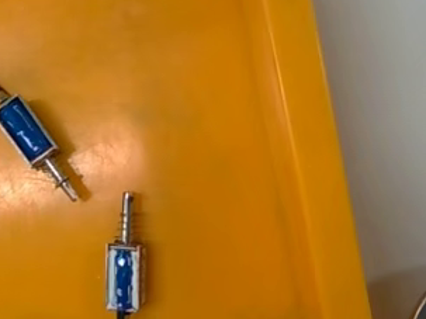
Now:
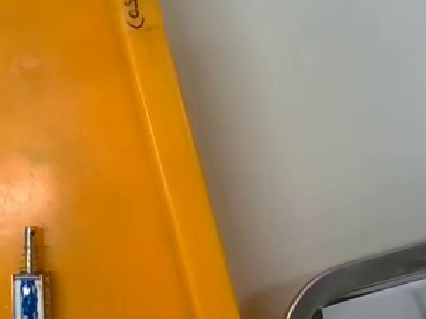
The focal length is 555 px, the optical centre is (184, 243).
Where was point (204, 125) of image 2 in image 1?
[330, 84]
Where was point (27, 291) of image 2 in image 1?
[122, 263]
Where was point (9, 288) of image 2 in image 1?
[103, 258]
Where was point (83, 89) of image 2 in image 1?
[194, 39]
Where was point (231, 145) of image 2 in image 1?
[359, 108]
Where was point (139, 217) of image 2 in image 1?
[249, 186]
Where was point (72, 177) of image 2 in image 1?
[176, 139]
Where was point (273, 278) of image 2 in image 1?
[397, 265]
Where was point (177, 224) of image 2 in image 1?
[306, 199]
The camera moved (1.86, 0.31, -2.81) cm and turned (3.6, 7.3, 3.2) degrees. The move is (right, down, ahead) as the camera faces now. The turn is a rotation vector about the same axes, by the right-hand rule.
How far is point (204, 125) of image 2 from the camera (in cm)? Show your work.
In image 1: (330, 84)
Lens distortion: small
Corrected for the turn = (330, 84) rotated by (-3.6, -7.3, -3.2) degrees = (247, 119)
Parallax in x = 247 - 204 = 43 px
Pixels from centre = 247 - 184 = 63 px
Depth = (focal length × move right - pixels from centre × move ahead) / parallax = (555 × 1.86 - 63 × (-2.81)) / 43 = (1032.3 - (-177.03)) / 43 = 1209.33 / 43 = 28.1 cm
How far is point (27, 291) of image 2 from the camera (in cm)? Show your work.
In image 1: (122, 263)
Lens distortion: small
Corrected for the turn = (122, 263) rotated by (-3.6, -7.3, -3.2) degrees = (51, 304)
Parallax in x = 51 - 27 = 24 px
Pixels from centre = 51 - 184 = -133 px
Depth = (focal length × move right - pixels from centre × move ahead) / parallax = (555 × 1.86 - (-133) × (-2.81)) / 24 = (1032.3 - 373.73) / 24 = 658.57 / 24 = 27.4 cm
